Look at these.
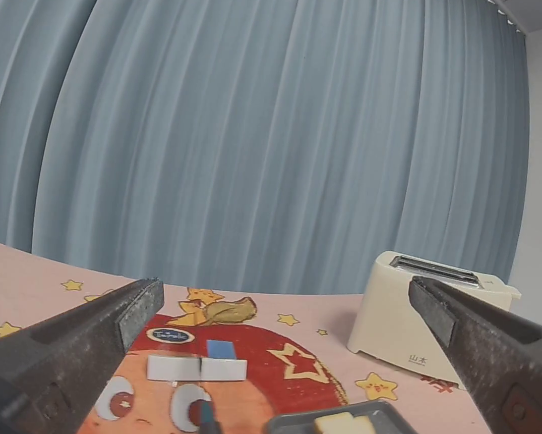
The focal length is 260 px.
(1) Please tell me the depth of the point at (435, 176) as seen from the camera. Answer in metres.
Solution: About 1.337 m.
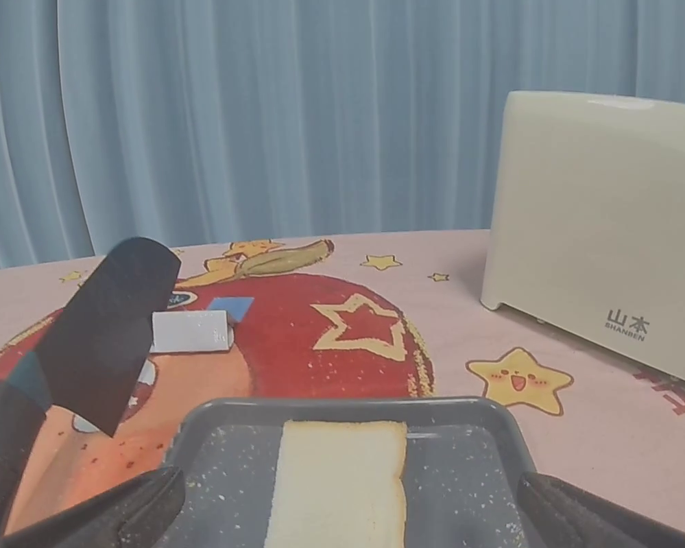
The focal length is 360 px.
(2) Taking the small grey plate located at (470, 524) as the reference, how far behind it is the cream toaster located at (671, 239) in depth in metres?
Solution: About 0.043 m.
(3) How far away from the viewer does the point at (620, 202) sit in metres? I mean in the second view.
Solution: About 0.168 m.
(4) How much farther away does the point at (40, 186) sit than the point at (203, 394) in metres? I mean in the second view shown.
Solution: About 0.678 m.
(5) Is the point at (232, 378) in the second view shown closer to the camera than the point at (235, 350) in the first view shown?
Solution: Yes.
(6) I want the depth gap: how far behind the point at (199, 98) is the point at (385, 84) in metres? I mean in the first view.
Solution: About 0.229 m.
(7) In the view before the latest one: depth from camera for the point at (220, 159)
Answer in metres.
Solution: About 0.964 m.
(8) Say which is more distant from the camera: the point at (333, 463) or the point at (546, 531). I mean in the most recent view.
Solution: The point at (333, 463).
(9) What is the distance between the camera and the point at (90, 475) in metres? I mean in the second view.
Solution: About 0.135 m.
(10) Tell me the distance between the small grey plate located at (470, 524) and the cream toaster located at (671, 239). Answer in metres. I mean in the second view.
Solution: About 0.176 m.
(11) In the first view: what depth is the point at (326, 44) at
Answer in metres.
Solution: About 0.986 m.
